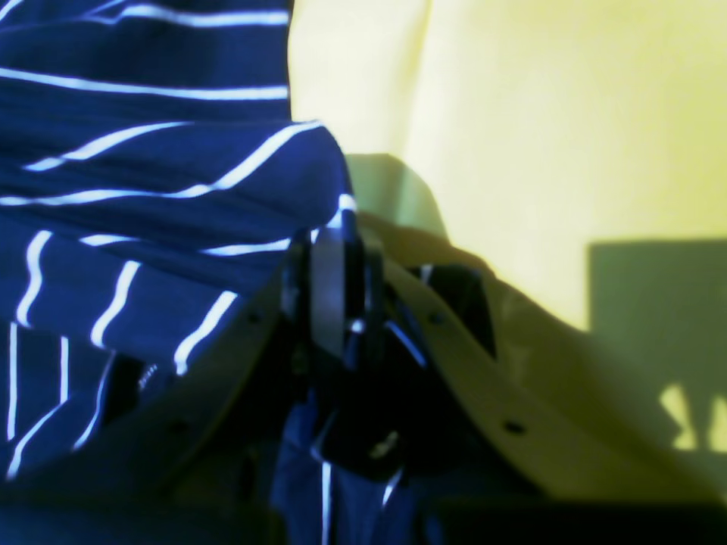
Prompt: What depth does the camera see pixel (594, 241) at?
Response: about 135 millimetres

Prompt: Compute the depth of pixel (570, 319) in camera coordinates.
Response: about 138 millimetres

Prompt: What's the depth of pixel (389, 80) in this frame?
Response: about 146 millimetres

